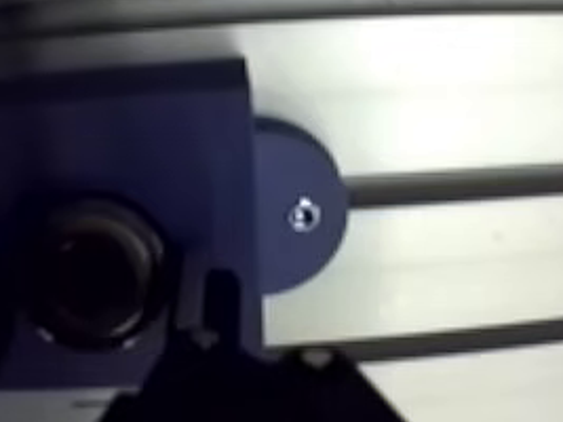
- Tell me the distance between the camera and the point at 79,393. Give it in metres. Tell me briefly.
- Approximately 0.227 meters.
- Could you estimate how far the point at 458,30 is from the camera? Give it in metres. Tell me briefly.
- Maybe 0.188 meters.
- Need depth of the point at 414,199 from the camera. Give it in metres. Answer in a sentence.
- The camera is 0.210 meters from the point at 414,199.
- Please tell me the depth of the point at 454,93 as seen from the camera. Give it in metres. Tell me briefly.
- Roughly 0.195 meters from the viewpoint.
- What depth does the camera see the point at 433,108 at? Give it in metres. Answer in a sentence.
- I'd say 0.197 meters.
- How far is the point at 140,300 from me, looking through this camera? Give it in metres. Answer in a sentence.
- That's 0.172 meters.
